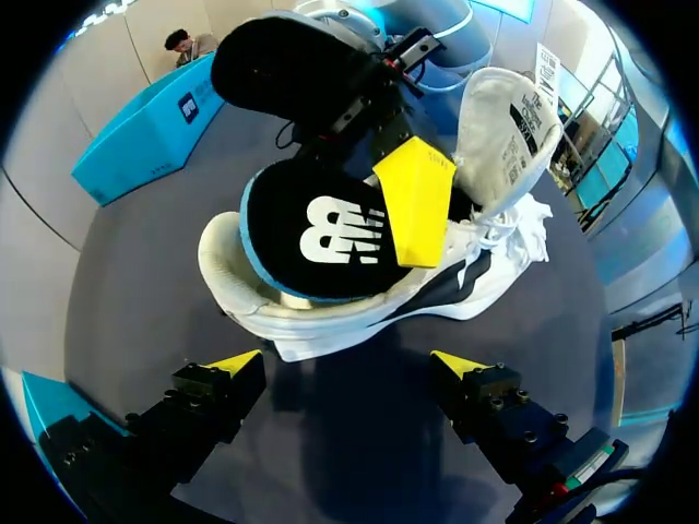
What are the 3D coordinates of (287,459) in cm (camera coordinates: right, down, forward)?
(-5.0, 16.1, 13.9)

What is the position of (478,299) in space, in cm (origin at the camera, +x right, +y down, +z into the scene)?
(10.6, 2.6, 16.4)

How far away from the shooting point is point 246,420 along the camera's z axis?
0.15 metres

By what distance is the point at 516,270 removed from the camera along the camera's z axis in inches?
6.04

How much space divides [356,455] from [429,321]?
0.13 metres

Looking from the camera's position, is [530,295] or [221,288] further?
[530,295]

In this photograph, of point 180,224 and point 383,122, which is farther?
point 180,224

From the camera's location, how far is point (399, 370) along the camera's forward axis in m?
0.17

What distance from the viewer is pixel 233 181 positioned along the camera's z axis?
263 millimetres

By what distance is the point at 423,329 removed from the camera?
183 mm

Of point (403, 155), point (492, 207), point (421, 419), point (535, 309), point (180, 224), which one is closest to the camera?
point (403, 155)

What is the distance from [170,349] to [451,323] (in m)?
0.28

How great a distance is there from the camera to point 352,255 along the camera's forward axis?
0.09 metres

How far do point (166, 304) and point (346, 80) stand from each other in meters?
0.27

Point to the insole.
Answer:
(317,235)

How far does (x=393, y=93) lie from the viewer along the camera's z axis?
3.11 inches

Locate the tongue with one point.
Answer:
(507, 121)

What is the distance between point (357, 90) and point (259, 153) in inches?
9.73

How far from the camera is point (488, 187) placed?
99 millimetres
